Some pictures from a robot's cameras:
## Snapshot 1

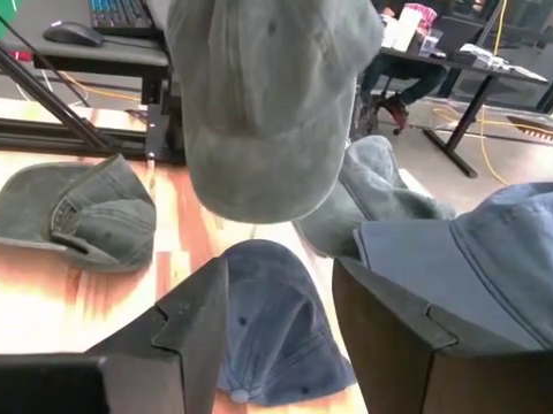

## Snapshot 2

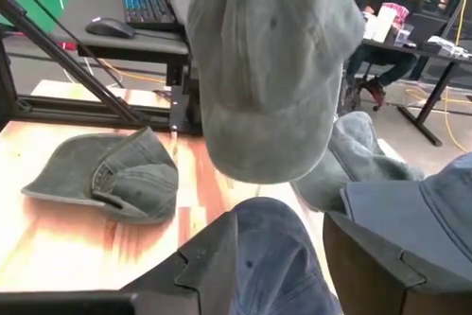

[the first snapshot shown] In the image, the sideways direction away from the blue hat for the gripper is left.
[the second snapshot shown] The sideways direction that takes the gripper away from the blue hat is left.
